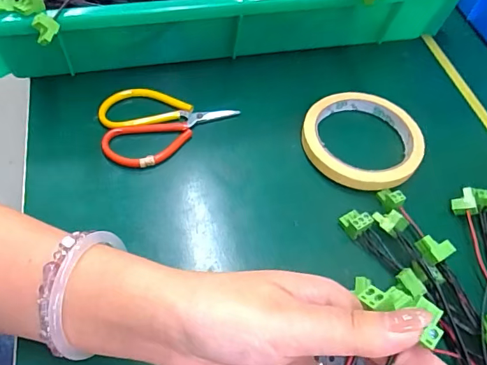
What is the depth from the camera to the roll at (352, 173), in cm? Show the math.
Edge pixels: (301, 141), (424, 141)
True size across the view: about 10.1 cm
Size in pixels = 424 - 301 = 123 px
Focal length: about 430 px
Distance from the camera = focal length * true size / size in pixels = 430 * 10.1 / 123 = 35.3 cm
